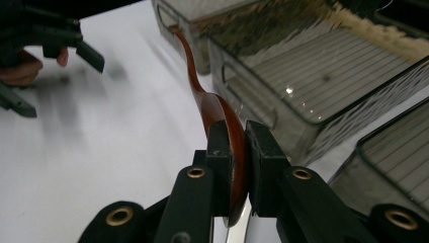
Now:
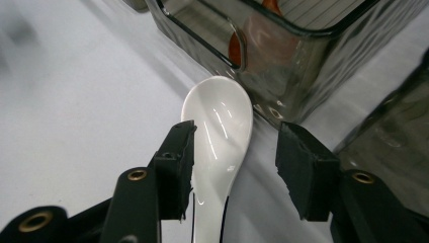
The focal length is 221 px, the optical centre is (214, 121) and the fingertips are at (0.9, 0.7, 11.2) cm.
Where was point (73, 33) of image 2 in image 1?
[153, 80]
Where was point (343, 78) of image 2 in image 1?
[333, 145]
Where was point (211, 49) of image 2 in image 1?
[254, 113]
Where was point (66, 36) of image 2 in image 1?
[148, 81]
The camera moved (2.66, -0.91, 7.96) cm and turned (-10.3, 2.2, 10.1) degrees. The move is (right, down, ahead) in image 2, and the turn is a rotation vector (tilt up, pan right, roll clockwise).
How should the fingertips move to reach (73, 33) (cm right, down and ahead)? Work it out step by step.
Match in image 1: (153, 80)
Lens distortion: small
Corrected for the turn = (153, 80) rotated by (10.3, -2.2, -10.1) degrees = (130, 50)
Parallax in x = 130 − 73 = 57 px
Pixels from centre = 130 − 214 = -84 px
Depth = (focal length × move right − pixels from centre × move ahead) / parallax = (221 × 2.66 − (-84) × 7.96) / 57 = (587.86 − (-668.64)) / 57 = 1256.5 / 57 = 22.0 cm
Right of the camera ≈ -14.2 cm
Down from the camera ≈ -8.9 cm
Offset = (right, down, depth) − fingertips = (-14.2, -8.9, 22.0) − (0.9, 0.7, 11.2) = (-15.1, -9.6, 10.8) cm
Between the fingers? no
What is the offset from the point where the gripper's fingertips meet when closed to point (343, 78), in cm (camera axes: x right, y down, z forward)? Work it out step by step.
Match in image 1: (333, 145)
Lens distortion: small
Corrected for the turn = (333, 145) rotated by (10.3, -2.2, -10.1) degrees = (322, 85)
Parallax in x = 322 − 343 = -21 px
Pixels from centre = 322 − 214 = 108 px
Depth = (focal length × move right − pixels from centre × move ahead) / parallax = (221 × 2.66 − 108 × 7.96) / (-21) = (587.86 − 859.68) / (-21) = -271.82 / (-21) = 12.9 cm
Right of the camera = (x − centre x) × depth / focal length = (343 − 214) × 12.9 / 221 = 7.5 cm
Down from the camera = (y − centre y) × depth / focal length = (78 − 121) × 12.9 / 221 = -2.5 cm
Offset = (right, down, depth) − fingertips = (7.5, -2.5, 12.9) − (0.9, 0.7, 11.2) = (6.6, -3.2, 1.7) cm
Between the fingers? no
